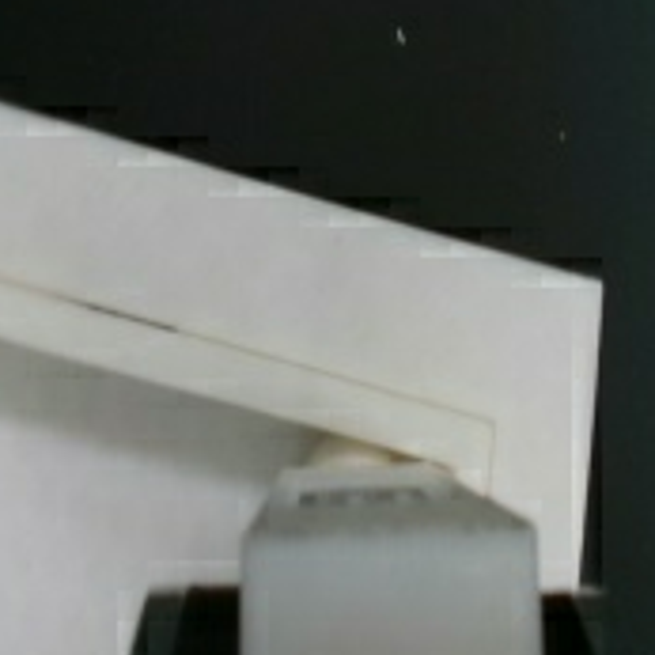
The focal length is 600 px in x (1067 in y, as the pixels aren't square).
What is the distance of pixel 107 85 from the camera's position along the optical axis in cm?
15.4

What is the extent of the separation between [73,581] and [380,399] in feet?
0.28

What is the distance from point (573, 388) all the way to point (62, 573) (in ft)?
0.42

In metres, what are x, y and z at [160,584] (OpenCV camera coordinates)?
(-0.043, 0.037, 0.156)

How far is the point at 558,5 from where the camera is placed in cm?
15.2

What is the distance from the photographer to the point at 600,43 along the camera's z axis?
152 millimetres

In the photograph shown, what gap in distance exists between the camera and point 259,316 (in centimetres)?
12.7

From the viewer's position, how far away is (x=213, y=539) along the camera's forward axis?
0.508 ft

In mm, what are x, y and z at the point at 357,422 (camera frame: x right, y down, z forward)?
(6, 11, 128)

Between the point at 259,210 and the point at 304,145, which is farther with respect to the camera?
the point at 304,145

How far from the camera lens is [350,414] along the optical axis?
0.13 m

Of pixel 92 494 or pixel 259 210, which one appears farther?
pixel 92 494

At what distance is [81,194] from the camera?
12.8 centimetres

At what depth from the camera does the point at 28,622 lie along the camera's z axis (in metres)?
0.16

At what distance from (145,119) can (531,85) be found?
0.10 metres
